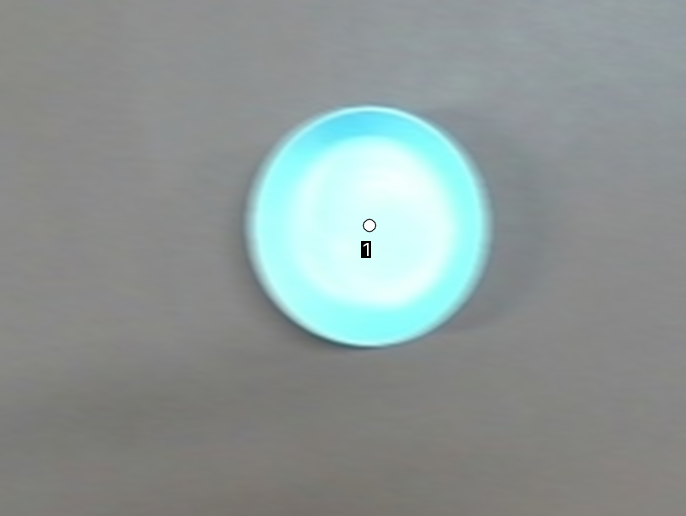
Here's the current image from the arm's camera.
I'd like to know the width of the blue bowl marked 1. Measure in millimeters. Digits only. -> 124
